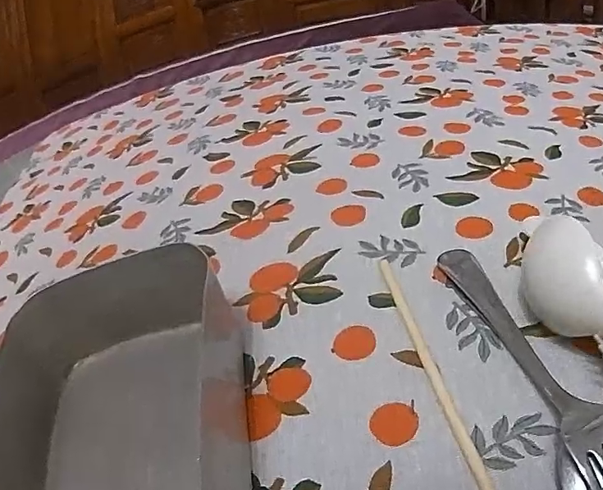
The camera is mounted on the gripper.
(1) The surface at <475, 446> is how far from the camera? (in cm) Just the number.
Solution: 17.6
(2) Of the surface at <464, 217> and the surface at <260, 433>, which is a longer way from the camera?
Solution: surface at <464, 217>
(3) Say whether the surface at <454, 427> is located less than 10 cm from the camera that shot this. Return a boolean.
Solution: False
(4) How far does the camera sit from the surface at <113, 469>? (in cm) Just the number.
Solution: 21.1
